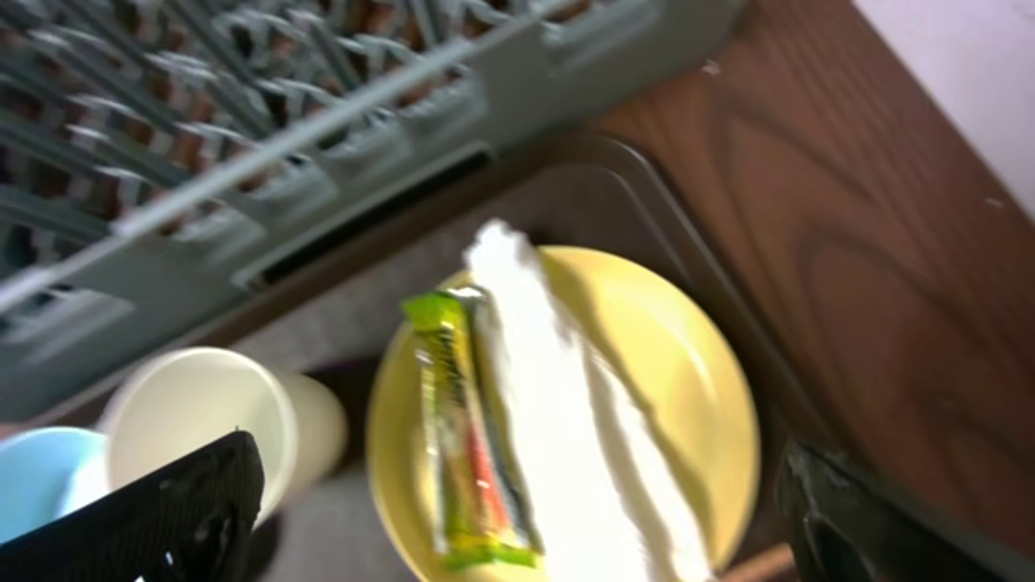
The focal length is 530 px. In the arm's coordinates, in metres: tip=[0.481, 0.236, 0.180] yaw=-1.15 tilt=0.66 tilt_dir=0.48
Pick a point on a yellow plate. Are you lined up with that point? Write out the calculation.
Yellow plate: pixel (680, 372)
Where the gripper would land if lowered vertically: (530, 437)
Offset right in the picture ~ 0.077 m
Offset up in the picture ~ 0.032 m
Picture right, in the arm's axes = (cos(yaw), sin(yaw)) = (cos(-1.15), sin(-1.15)) = (0.408, -0.913)
Picture up, in the arm's axes = (-sin(yaw), cos(yaw)) = (0.913, 0.408)
Move = offset right * picture right + offset up * picture up = 0.077 * (0.408, -0.913) + 0.032 * (0.913, 0.408) = (0.061, -0.057) m
Goal = tip + move = (0.481, 0.236) + (0.061, -0.057) = (0.542, 0.179) m
Distance to move = sqrt(0.061**2 + (-0.057)**2) = 0.083 m
Lined up (within 0.02 m)? 0.083 >= 0.02, so no
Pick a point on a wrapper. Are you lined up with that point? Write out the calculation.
Wrapper: pixel (468, 430)
Where the gripper would land if lowered vertically: (530, 437)
Offset right in the picture ~ -0.031 m
Offset up in the picture ~ 0.003 m
Picture right, in the arm's axes = (cos(yaw), sin(yaw)) = (cos(-1.15), sin(-1.15)) = (0.408, -0.913)
Picture up, in the arm's axes = (-sin(yaw), cos(yaw)) = (0.913, 0.408)
Move = offset right * picture right + offset up * picture up = -0.031 * (0.408, -0.913) + 0.003 * (0.913, 0.408) = (-0.010, 0.030) m
Goal = tip + move = (0.481, 0.236) + (-0.010, 0.030) = (0.471, 0.266) m
Distance to move = sqrt((-0.010)**2 + 0.030**2) = 0.032 m
Lined up (within 0.02 m)? 0.032 >= 0.02, so no
